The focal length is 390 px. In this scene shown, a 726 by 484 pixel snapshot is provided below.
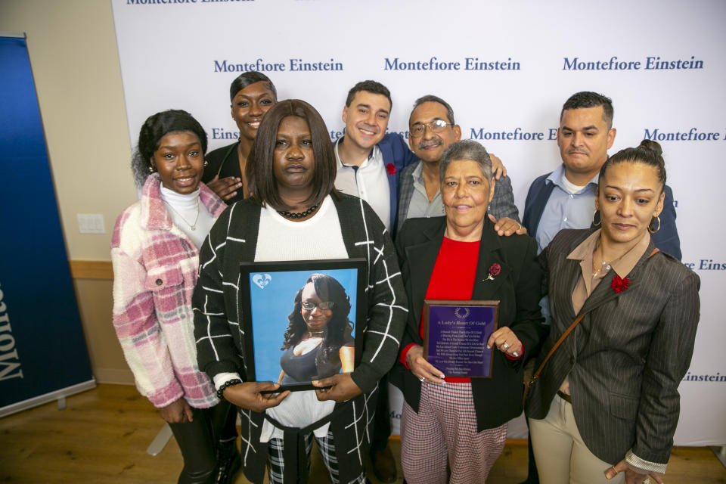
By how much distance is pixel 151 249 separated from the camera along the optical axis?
5.84 feet

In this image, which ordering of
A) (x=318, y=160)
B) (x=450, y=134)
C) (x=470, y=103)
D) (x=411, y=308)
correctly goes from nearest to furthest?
1. (x=318, y=160)
2. (x=411, y=308)
3. (x=450, y=134)
4. (x=470, y=103)

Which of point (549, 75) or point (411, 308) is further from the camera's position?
point (549, 75)

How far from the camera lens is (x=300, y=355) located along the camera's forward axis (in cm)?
151

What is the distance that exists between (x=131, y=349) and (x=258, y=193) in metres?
1.02

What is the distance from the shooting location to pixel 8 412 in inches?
129

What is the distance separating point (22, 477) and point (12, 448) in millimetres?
404

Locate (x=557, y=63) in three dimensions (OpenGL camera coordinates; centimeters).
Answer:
(132, 122, -264)

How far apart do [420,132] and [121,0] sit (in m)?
2.45

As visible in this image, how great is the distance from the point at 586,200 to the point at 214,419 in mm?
2569

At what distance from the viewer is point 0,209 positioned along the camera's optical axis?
9.80ft

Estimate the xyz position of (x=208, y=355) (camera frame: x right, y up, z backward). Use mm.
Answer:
(-647, -476, -1624)

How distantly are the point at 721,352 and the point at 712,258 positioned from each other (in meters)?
0.73

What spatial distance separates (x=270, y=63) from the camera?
2.85 m

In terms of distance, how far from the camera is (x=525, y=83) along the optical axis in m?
2.70

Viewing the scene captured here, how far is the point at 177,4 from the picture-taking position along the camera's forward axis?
2.79 metres

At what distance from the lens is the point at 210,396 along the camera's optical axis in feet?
6.72

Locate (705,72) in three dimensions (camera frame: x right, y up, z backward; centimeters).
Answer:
(227, 112, -257)

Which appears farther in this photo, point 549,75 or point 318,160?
point 549,75

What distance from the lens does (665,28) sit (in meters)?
2.54

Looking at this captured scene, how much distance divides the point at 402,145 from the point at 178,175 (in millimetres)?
1410

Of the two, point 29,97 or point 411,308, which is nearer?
point 411,308

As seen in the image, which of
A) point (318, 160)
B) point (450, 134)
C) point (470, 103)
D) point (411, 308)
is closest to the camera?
point (318, 160)
